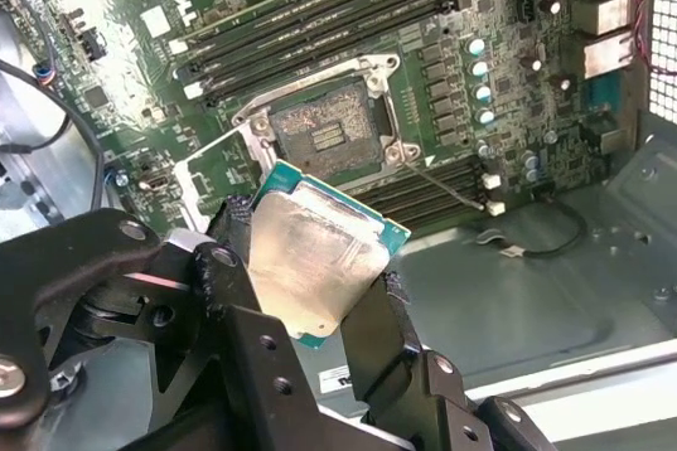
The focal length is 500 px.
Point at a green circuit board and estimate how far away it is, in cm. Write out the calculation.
Position in the image: (138, 52)
Endpoints: (81, 112), (615, 112)
Size in the image = 615 − 81 = 534 px
Physical size ≈ 31.6 cm
Depth = focal length × physical size / size in the image = 500 × 31.6 / 534 = 29.6 cm
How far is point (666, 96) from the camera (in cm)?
24.3
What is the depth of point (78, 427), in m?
0.33
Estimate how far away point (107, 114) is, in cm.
30.3
